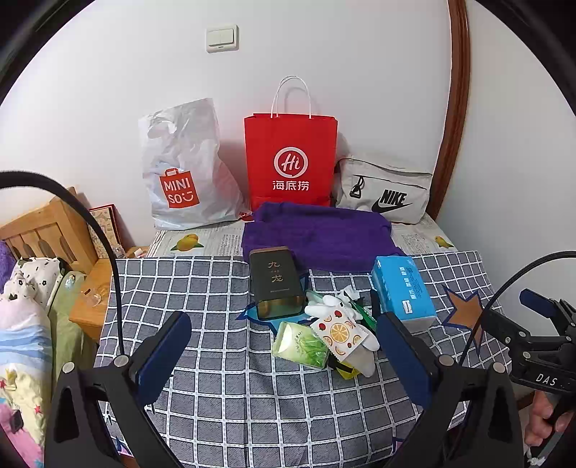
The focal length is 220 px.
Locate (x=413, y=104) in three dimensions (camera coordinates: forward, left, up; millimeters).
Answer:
(538, -441, 497)

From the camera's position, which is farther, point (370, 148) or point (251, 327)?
point (370, 148)

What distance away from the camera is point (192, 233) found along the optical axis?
553 mm

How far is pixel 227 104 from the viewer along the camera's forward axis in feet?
1.709

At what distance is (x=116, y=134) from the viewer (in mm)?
500

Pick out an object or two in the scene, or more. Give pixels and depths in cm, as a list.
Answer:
- dark rectangular tin (275, 284): 35.8 cm

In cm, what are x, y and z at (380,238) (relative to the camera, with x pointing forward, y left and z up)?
(53.4, -25.0, 2.9)

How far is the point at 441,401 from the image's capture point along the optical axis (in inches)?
1.73

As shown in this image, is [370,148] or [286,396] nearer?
[286,396]

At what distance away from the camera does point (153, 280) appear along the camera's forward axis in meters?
0.418

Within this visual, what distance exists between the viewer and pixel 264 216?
56.7 centimetres

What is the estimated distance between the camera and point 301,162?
0.531 metres

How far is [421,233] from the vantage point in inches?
23.53

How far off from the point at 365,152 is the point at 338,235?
0.276 metres

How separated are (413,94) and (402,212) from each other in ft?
1.415

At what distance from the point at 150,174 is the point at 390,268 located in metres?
0.575

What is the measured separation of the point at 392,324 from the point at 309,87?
658 mm

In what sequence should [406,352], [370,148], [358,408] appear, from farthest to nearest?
[370,148]
[358,408]
[406,352]
